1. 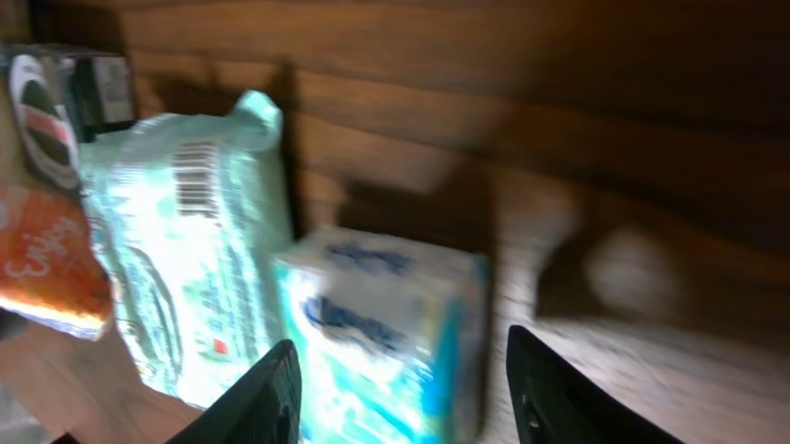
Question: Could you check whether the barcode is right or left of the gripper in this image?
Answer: Left.

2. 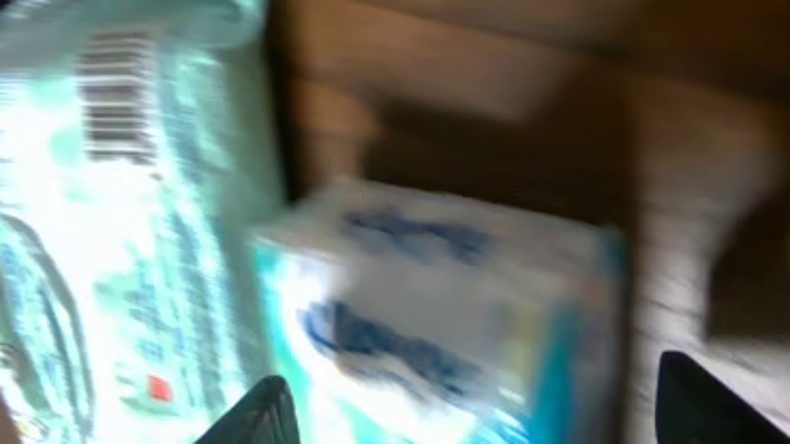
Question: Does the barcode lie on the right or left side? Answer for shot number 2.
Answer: Left.

